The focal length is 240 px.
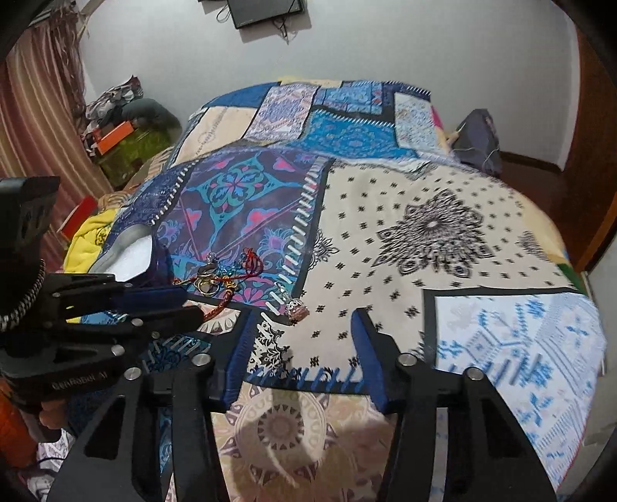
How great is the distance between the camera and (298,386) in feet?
0.411

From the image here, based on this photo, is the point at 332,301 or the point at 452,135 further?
the point at 452,135

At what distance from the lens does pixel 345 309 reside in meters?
0.155

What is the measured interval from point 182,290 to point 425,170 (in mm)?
264

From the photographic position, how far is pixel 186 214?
26.9cm

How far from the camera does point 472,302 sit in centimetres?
10.0

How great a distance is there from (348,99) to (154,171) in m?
0.933

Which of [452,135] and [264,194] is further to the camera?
[452,135]

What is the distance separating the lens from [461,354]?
0.086m

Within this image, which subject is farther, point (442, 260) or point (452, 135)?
point (452, 135)

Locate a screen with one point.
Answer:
[266, 12]

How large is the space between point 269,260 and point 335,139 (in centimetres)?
40.9

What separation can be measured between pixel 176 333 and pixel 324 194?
0.602ft

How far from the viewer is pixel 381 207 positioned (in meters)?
0.216

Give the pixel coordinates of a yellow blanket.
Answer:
[90,231]

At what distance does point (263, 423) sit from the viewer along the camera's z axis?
116mm

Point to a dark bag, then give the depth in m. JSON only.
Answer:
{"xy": [478, 135], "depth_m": 0.907}

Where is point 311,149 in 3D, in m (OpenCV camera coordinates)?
(0.020, -0.201, 0.421)

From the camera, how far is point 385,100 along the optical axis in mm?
526

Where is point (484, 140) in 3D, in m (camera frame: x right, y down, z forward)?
(0.994, -0.620, 0.891)
